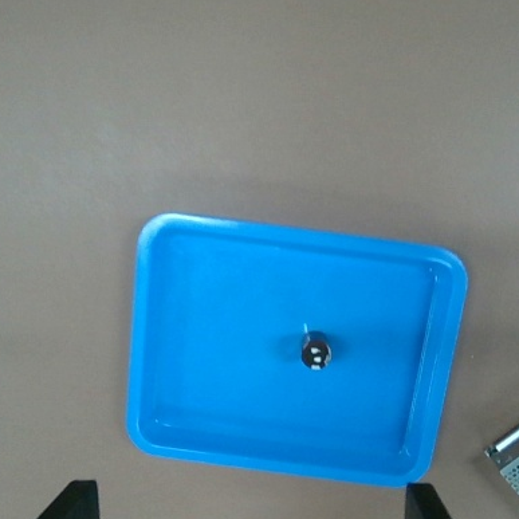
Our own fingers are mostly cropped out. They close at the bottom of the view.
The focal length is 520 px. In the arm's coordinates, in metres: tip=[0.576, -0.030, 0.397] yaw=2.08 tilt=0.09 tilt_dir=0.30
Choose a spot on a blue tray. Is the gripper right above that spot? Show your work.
Blue tray: pixel (231, 293)
Going straight down, the gripper lands at: (281, 308)
Error right in the picture ≈ -0.054 m
Error up in the picture ≈ 0.019 m
Picture right, in the arm's axes = (cos(yaw), sin(yaw)) = (cos(2.08), sin(2.08)) = (-0.487, 0.873)
Picture up, in the arm's axes = (-sin(yaw), cos(yaw)) = (-0.873, -0.487)
Move = error right · picture right + error up · picture up = -0.054 · (-0.487, 0.873) + 0.019 · (-0.873, -0.487) = (0.010, -0.056) m
New position = tip + move = (0.576, -0.030) + (0.010, -0.056) = (0.586, -0.086) m
Distance to move = √(0.010² + (-0.056)²) = 0.057 m
Lined up (within 0.02 m)? 0.057 ≥ 0.02, so no
